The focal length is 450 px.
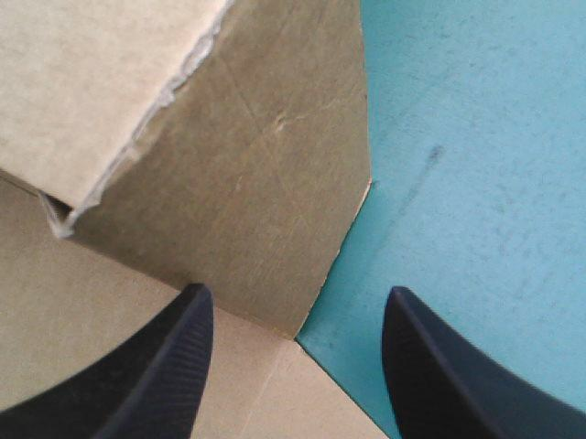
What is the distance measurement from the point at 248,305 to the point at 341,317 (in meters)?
0.099

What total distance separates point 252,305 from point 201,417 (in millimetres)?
121

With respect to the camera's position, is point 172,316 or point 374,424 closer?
point 172,316

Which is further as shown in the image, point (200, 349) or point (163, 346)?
point (200, 349)

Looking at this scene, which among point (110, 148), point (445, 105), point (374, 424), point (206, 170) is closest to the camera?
point (110, 148)

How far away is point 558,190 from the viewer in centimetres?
24.0

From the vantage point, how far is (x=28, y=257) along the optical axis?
0.979 ft

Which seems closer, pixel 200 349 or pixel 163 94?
pixel 163 94

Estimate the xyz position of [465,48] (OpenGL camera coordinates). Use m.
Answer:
(0.104, 0.090, -0.273)

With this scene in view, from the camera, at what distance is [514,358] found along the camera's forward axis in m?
0.224

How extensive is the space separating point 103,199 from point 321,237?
0.135m

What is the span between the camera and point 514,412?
0.220ft

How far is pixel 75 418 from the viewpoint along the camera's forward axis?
62 mm

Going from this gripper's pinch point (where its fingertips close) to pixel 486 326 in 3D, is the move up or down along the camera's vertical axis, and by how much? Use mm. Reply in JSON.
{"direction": "down", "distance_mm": 33}

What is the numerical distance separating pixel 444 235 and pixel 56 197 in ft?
0.687

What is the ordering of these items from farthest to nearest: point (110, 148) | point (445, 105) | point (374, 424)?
point (445, 105) → point (374, 424) → point (110, 148)

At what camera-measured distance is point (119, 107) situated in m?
0.081

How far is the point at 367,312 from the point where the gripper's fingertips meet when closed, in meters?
0.132

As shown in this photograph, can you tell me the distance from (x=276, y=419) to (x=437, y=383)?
182mm

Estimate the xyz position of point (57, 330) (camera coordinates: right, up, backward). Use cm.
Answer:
(-14.4, -8.1, -28.0)

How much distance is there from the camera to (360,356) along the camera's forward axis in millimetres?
240

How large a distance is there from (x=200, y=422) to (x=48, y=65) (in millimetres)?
220

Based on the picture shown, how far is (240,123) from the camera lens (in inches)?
4.10

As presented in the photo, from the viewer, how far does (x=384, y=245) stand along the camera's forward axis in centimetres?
25.2

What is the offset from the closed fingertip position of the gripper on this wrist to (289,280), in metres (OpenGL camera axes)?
(-0.002, -0.003, -0.069)

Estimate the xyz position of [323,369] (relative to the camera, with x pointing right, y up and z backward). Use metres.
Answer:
(0.017, -0.091, -0.243)

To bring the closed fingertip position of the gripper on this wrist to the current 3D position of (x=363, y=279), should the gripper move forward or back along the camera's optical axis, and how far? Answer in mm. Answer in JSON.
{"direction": "forward", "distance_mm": 127}
